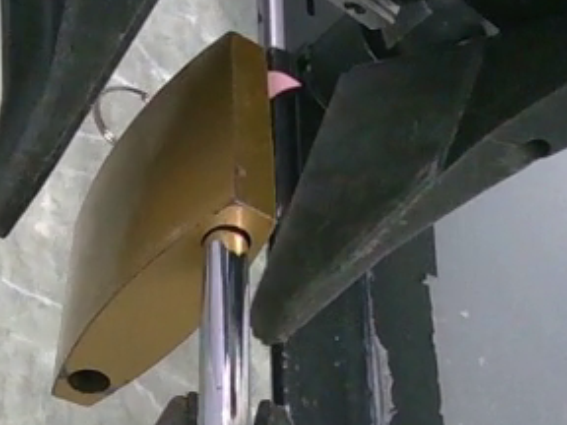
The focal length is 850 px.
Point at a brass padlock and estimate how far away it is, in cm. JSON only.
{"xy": [180, 203], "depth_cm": 14.8}
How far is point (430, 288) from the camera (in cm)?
55.2
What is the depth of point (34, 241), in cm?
41.2
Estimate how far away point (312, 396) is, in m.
0.48
